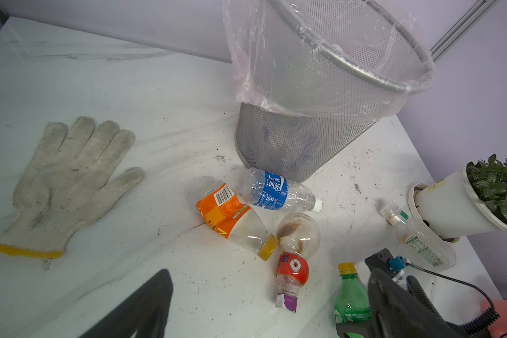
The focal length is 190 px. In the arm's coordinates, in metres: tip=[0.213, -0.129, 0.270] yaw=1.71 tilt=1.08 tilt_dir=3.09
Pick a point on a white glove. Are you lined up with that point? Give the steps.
White glove: at (64, 196)
Going straight down, the gripper lands at: (213, 300)
Gap right in the image ≈ -0.233 m
Gap up in the image ≈ 0.119 m
Image right, in the arm's axes = (cos(yaw), sin(yaw)) = (cos(1.71), sin(1.71)) = (-0.139, 0.990)
Image up, in the arm's axes = (-sin(yaw), cos(yaw)) = (-0.990, -0.139)
Move = gap right · image right + gap up · image up = -0.233 · (-0.139, 0.990) + 0.119 · (-0.990, -0.139) = (-0.085, -0.247) m
Target = tip + move = (0.213, -0.129) + (-0.085, -0.247) = (0.128, -0.376) m
Distance to move = √((-0.085)² + (-0.247)²) = 0.261 m
Lined up (within 0.02 m)? 0.261 ≥ 0.02, so no
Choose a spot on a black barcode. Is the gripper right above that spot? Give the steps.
Black barcode: at (226, 193)
Going straight down, the gripper lands at: (213, 300)
Gap right in the image ≈ -0.005 m (measured parallel to the ground, though from here the point appears right of the landing spot)
Gap up in the image ≈ 0.148 m
Image right, in the arm's axes = (cos(yaw), sin(yaw)) = (cos(1.71), sin(1.71)) = (-0.139, 0.990)
Image up, in the arm's axes = (-sin(yaw), cos(yaw)) = (-0.990, -0.139)
Move = gap right · image right + gap up · image up = -0.005 · (-0.139, 0.990) + 0.148 · (-0.990, -0.139) = (-0.146, -0.026) m
Target = tip + move = (0.213, -0.129) + (-0.146, -0.026) = (0.067, -0.155) m
Distance to move = √((-0.146)² + (-0.026)²) = 0.148 m
Lined up (within 0.02 m)? 0.148 ≥ 0.02, so no
